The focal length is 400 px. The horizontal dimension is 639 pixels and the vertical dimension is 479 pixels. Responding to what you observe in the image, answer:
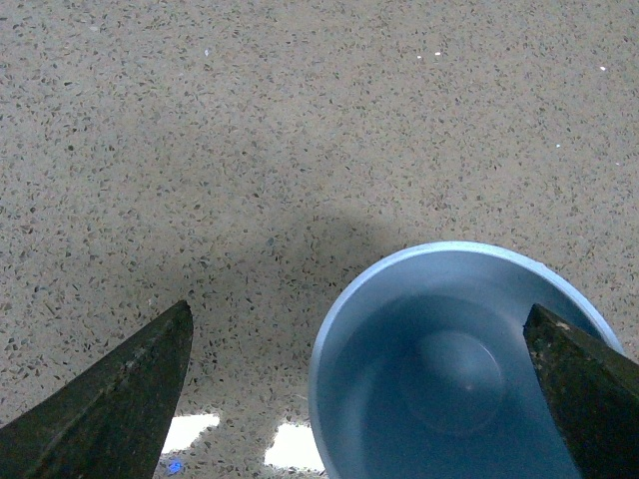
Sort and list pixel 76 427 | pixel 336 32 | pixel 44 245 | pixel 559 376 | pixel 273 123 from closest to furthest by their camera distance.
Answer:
pixel 76 427, pixel 559 376, pixel 44 245, pixel 273 123, pixel 336 32

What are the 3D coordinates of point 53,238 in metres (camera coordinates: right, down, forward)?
(-0.120, -0.004, 0.179)

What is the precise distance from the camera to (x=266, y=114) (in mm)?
213

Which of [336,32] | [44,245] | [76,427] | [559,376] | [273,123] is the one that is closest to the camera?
[76,427]

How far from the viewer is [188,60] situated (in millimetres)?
212

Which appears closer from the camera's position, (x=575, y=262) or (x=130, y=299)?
(x=130, y=299)

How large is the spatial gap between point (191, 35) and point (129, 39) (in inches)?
1.25

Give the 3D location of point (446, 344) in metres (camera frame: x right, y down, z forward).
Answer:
(0.054, 0.042, 0.167)

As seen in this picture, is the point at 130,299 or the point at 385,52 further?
the point at 385,52

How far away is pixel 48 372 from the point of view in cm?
16.7

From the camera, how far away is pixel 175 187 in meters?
0.20

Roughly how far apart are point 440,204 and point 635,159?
0.461 ft

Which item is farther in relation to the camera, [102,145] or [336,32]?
[336,32]

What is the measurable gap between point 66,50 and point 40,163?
6.2 centimetres

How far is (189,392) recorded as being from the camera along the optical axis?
17.6 cm

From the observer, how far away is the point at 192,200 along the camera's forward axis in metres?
0.20

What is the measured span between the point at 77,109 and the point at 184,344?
16.0 cm

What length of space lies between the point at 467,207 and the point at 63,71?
22.2 centimetres

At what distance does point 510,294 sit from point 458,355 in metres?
0.05

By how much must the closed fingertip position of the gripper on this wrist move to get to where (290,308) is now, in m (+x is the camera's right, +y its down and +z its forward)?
(-0.024, 0.012, 0.090)

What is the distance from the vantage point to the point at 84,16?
0.676 ft

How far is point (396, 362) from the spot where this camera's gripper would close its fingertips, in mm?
74

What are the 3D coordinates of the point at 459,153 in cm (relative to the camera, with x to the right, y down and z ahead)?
(8.1, -5.3, 22.8)

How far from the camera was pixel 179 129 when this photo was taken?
7.96 inches

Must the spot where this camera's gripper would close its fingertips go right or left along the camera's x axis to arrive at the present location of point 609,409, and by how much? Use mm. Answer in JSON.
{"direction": "right", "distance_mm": 45}

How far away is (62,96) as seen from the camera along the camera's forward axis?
0.640 feet

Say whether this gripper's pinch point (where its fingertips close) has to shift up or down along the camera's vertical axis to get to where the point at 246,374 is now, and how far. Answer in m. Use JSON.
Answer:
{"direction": "down", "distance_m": 0.040}
